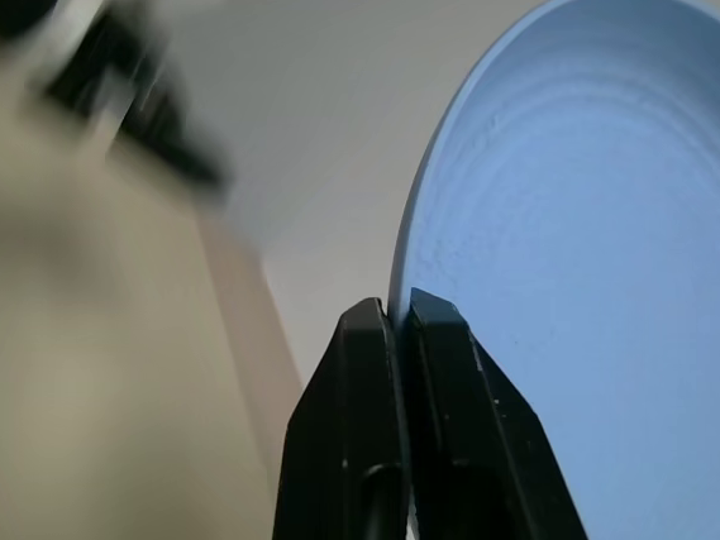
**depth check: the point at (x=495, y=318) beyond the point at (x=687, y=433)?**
no

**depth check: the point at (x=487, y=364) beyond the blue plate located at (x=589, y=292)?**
no

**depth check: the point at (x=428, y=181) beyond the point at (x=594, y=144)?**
no

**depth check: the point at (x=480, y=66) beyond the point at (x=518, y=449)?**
yes

